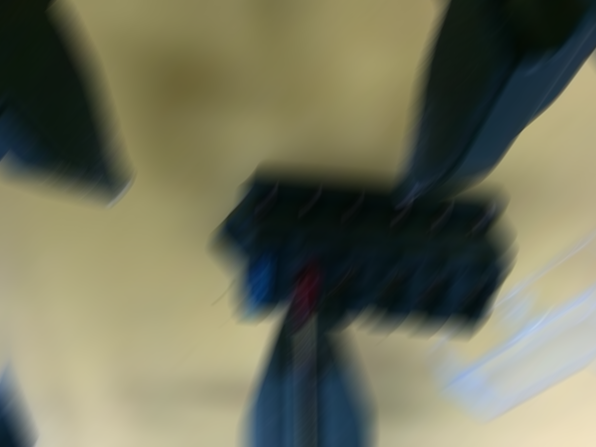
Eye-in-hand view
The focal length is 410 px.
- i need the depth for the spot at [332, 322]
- 124 millimeters
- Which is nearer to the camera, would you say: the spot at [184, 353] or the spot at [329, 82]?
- The spot at [329, 82]
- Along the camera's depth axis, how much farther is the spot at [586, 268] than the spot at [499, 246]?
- 30 millimeters
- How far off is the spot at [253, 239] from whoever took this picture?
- 128 millimeters
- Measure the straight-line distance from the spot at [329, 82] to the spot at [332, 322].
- 73 millimeters
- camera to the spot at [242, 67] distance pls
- 122 millimeters
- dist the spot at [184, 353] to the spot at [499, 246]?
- 144 millimeters
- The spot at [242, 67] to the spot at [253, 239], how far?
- 52 millimeters
